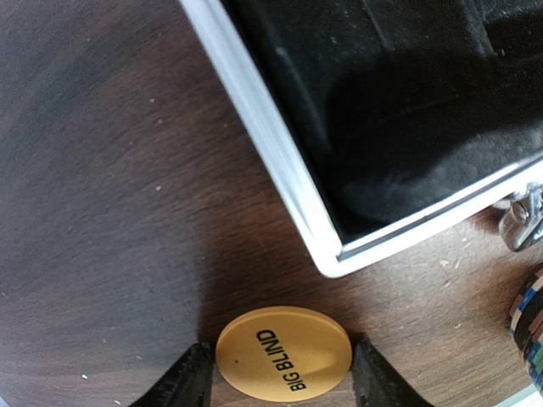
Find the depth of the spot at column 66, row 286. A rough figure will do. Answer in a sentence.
Seen from the camera, the spot at column 66, row 286 lies at a depth of 9 centimeters.
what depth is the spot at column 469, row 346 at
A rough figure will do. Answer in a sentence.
The distance between the lens and the spot at column 469, row 346 is 9 centimeters.
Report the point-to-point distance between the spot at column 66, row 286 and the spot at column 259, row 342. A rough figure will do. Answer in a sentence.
The spot at column 66, row 286 and the spot at column 259, row 342 sit about 8 centimeters from each other.
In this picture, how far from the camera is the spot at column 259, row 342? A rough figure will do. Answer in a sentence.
In this image, the depth of the spot at column 259, row 342 is roughly 9 centimeters.
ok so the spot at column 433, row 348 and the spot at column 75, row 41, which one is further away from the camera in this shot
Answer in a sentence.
Looking at the spot at column 433, row 348 and the spot at column 75, row 41, the one further back is the spot at column 433, row 348.
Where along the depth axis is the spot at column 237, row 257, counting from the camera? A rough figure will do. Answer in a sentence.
The distance from the camera to the spot at column 237, row 257 is 8 centimeters.
